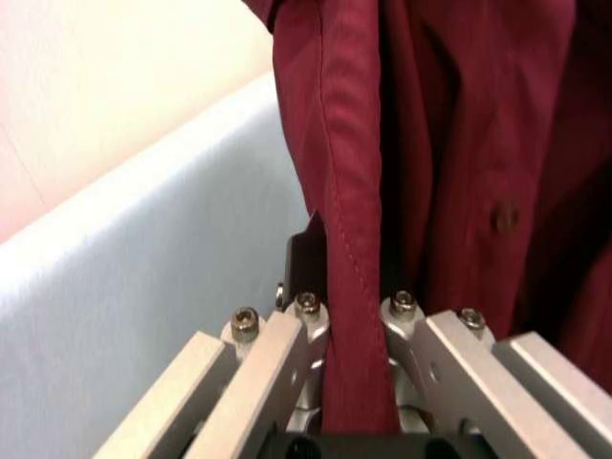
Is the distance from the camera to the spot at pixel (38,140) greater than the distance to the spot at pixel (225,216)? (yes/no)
no
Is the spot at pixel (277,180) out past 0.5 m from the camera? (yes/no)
yes
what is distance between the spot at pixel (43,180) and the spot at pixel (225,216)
I get 0.300 m.
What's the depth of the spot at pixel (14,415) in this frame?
The spot at pixel (14,415) sits about 0.408 m away.
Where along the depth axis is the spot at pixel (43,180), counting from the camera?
0.487 m.
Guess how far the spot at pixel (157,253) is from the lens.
About 0.541 m.
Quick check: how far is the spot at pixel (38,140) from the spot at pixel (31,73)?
Around 0.072 m.
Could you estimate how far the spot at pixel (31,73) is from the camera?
Somewhere near 0.450 m.
